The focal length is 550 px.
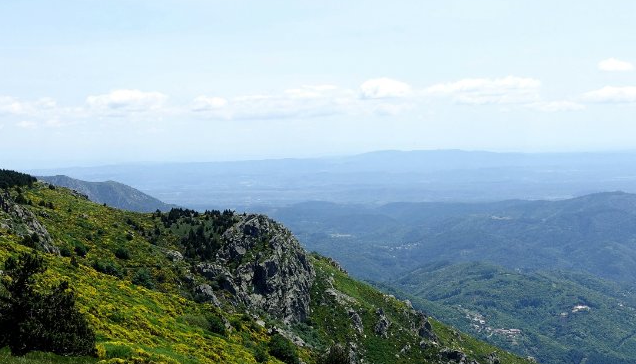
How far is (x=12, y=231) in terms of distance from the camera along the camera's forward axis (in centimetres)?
6028

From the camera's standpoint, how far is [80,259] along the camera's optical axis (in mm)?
65533

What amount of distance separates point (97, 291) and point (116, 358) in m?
28.9

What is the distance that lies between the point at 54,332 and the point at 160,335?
23997 millimetres

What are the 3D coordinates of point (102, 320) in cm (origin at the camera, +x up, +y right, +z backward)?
(-1007, -1567, -3776)

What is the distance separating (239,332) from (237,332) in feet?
1.76

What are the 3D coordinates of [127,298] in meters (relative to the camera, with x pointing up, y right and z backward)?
(-11.62, -19.01, -52.12)

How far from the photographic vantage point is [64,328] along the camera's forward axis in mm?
20158

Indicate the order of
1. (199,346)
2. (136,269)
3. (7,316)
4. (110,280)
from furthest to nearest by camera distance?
(136,269), (110,280), (199,346), (7,316)

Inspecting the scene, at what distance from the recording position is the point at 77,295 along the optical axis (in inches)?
1656

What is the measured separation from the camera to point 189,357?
35.4 metres

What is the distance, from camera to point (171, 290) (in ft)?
240

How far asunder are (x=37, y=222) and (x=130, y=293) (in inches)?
1011

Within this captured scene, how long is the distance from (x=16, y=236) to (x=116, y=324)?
28.3 metres

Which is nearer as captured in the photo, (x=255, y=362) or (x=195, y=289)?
(x=255, y=362)

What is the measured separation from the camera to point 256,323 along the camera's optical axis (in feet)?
238

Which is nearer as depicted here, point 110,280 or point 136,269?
point 110,280

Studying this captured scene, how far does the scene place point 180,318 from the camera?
56.3 meters

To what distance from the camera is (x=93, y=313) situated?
37964 mm

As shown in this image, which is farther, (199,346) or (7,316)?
(199,346)

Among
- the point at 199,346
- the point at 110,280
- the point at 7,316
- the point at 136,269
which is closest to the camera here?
the point at 7,316

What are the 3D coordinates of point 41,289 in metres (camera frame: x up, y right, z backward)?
(-7.56, -19.37, -35.89)

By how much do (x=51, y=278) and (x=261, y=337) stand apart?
29.0 m
